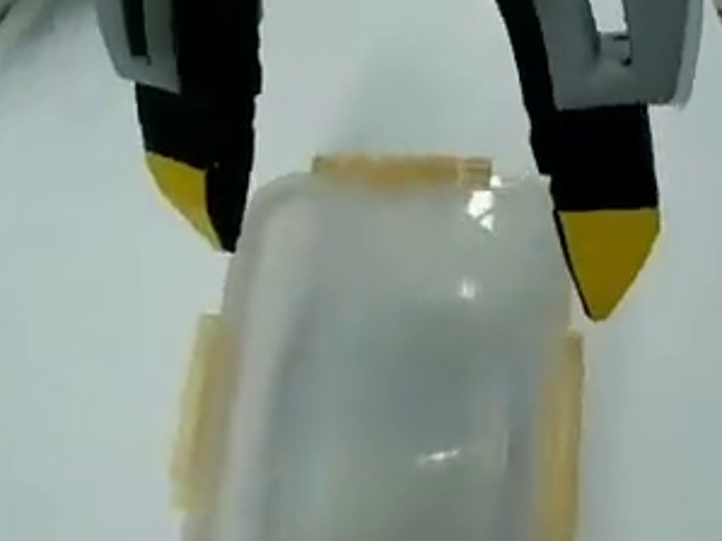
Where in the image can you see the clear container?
[380, 433]

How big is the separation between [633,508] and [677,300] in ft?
0.322

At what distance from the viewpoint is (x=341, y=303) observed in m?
0.231

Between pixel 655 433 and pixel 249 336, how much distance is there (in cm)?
18.6

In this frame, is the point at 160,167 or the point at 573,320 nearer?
the point at 160,167

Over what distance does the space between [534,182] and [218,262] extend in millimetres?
163

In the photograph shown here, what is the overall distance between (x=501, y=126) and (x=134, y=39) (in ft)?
0.669

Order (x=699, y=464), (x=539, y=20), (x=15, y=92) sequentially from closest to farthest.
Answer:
(x=539, y=20) → (x=699, y=464) → (x=15, y=92)

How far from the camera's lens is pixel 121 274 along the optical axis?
0.264 meters

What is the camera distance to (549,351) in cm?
20.5

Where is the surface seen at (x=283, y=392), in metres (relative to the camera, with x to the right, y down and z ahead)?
(-0.035, 0.053, 0.219)

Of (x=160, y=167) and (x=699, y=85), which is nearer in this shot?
(x=160, y=167)

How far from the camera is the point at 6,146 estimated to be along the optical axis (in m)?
0.351

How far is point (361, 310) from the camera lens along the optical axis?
0.748 ft

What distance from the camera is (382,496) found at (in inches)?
7.62

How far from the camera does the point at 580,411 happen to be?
19.3cm

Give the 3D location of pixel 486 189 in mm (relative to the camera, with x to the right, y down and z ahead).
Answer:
(60, -40, 241)

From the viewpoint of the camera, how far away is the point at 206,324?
0.238 m
